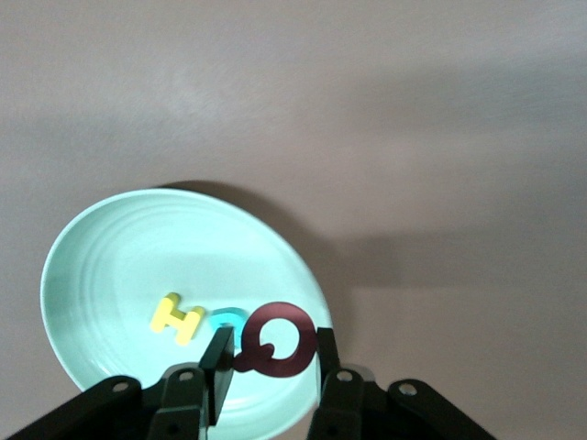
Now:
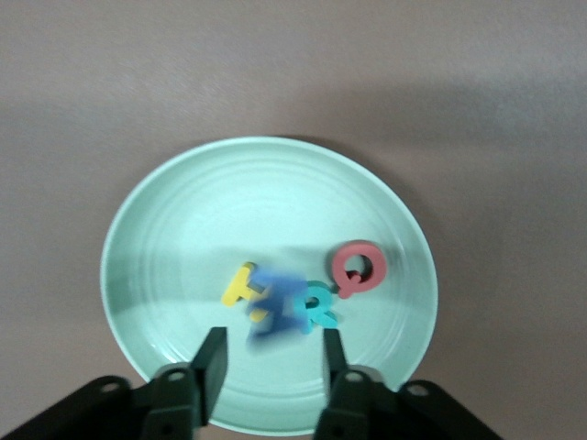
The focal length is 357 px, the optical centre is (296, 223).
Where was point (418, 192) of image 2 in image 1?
[318, 231]
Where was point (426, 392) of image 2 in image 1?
on the gripper
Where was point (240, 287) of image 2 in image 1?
[166, 315]
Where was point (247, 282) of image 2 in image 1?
[172, 311]
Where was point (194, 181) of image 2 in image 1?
[116, 220]
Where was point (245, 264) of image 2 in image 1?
[170, 294]
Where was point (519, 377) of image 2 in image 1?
hidden
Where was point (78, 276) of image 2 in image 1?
[31, 297]
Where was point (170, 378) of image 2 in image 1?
on the gripper
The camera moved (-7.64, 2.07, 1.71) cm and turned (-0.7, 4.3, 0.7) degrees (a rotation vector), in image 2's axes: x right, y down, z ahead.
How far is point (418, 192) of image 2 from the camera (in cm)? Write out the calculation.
Same point in image 1: (318, 231)
Lens distortion: small
Corrected for the turn = (318, 231) rotated by (0.7, -4.3, -0.7) degrees = (291, 227)
Shift in x = 291 - 418 = -127 px
Pixels from centre = 291 - 296 = -5 px
Depth = (focal length * move right - pixels from centre * move ahead) / shift = (357 * (-7.64) - (-5) * 1.71) / (-127) = (-2727.48 - (-8.55)) / (-127) = -2718.93 / (-127) = 21.4 cm
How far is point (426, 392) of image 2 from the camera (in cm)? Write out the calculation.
Same point in image 1: it moves with the camera, so can't triangulate
Estimated depth: about 10.6 cm
